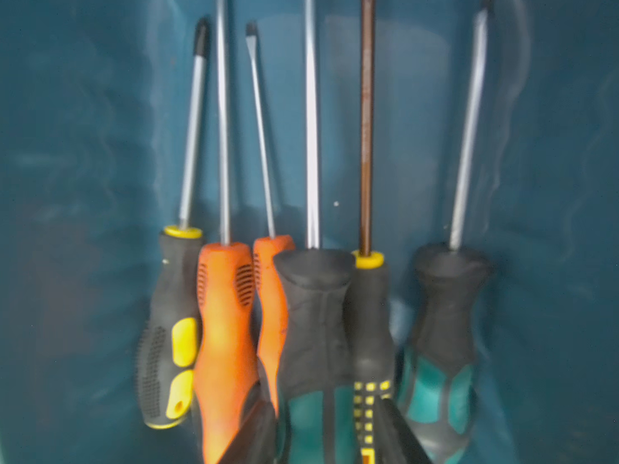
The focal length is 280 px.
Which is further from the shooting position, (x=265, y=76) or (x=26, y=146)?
(x=265, y=76)

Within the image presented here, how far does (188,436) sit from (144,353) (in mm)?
58

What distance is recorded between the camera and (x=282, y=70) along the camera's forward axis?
10.9 centimetres

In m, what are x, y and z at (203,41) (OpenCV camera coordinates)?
(-0.038, -0.064, 0.107)

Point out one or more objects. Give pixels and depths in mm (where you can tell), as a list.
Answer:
- box (59, 194): 87 mm
- black-and-teal screwdriver handle (317, 324)

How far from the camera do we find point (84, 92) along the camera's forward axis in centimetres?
8.9

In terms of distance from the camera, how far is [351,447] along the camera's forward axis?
0.283ft

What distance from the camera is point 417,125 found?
0.342 ft

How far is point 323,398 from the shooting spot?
0.08 metres

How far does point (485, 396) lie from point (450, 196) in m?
0.07

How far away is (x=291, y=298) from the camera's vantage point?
0.09 m

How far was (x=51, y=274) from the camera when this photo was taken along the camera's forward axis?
88 millimetres

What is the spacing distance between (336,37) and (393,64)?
0.02m

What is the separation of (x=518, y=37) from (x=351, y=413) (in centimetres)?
12.7

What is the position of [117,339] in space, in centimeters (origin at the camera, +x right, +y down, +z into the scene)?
(-7.4, 3.9, 11.2)

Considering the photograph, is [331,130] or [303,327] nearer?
[303,327]

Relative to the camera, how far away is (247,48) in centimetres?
10.9
